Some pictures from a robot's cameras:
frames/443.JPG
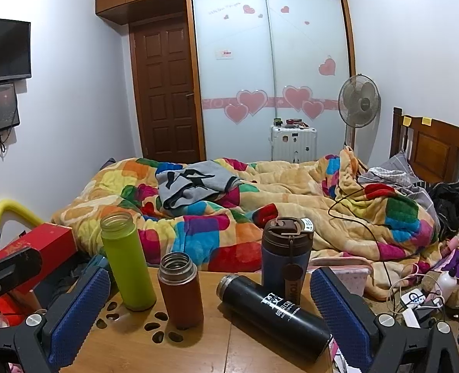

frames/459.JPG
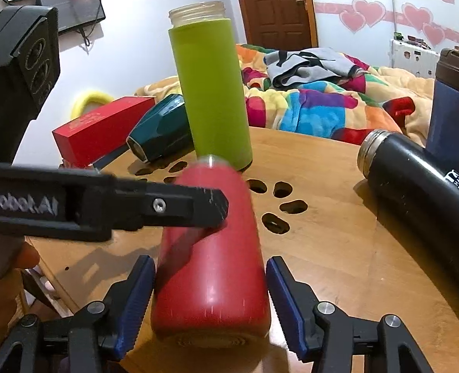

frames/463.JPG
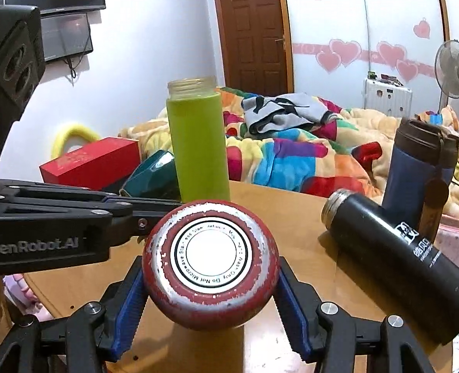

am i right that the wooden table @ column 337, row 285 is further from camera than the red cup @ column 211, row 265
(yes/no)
yes
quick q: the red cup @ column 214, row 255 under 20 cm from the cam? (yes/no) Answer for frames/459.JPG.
yes
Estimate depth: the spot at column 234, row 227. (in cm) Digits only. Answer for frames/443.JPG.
72.0
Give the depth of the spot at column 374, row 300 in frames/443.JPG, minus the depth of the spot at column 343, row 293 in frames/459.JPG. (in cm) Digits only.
42.4
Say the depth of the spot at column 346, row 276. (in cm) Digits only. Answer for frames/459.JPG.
14.8
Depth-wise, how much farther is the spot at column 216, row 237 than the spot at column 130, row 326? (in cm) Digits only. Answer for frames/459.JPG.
4.3
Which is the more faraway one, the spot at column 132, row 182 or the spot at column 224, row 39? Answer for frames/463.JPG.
spot at column 224, row 39
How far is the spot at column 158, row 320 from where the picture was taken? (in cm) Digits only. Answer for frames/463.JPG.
18.7
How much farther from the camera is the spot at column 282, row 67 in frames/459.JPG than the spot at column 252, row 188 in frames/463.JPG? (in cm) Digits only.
33.4
